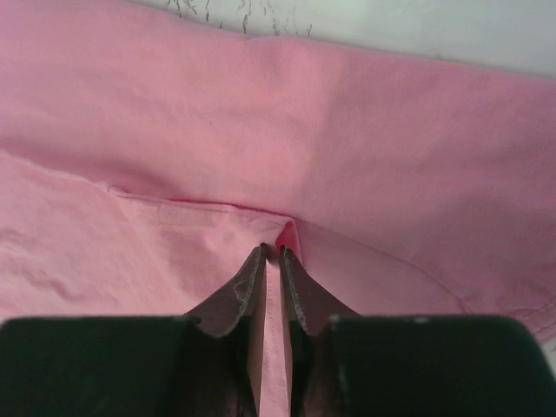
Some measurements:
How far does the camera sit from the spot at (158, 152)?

Estimated at 19.4cm.

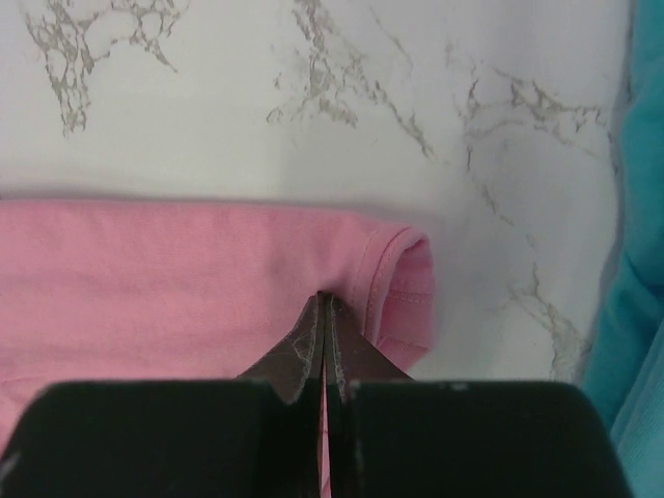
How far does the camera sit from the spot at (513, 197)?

Estimated at 13.6cm.

